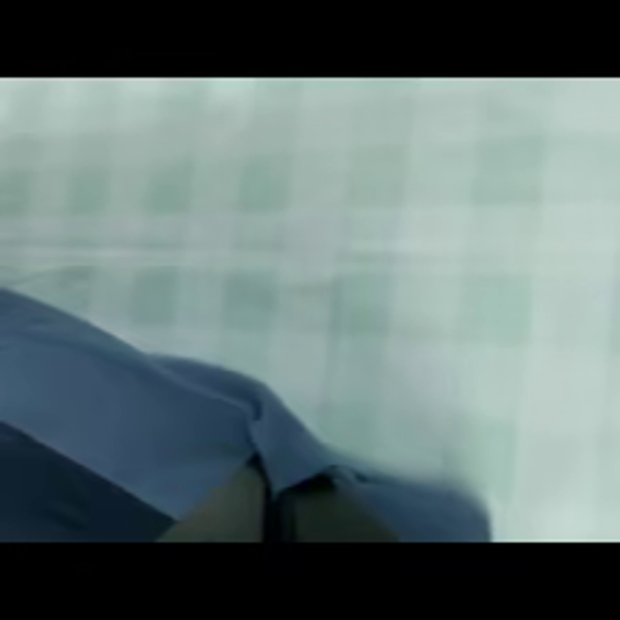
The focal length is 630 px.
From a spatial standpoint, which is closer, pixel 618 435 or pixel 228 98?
pixel 618 435

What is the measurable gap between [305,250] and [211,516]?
295 millimetres

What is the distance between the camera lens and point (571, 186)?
35.2 centimetres

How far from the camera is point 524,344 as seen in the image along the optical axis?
35.3cm

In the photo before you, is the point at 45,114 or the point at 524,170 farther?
the point at 45,114

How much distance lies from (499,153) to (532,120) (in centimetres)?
2.4

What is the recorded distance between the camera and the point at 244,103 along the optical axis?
448 millimetres

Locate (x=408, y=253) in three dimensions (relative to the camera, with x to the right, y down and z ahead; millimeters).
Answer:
(85, -56, 388)

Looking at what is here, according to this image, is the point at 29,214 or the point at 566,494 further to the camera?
the point at 29,214

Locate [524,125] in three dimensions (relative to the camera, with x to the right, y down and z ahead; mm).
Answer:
(147, -126, 367)

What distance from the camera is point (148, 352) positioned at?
1.505ft

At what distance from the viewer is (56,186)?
51.5cm

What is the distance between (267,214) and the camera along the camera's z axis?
43.2 cm

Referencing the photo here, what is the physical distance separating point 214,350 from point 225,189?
0.374 ft

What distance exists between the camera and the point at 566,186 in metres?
0.35

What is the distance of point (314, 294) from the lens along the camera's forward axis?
1.352ft

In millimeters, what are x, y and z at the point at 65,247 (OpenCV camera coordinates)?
(-163, -78, 508)

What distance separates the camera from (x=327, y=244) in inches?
16.18

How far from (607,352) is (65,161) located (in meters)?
0.42

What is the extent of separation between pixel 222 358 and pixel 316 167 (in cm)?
14.3

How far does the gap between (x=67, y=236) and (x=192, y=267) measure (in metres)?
0.12
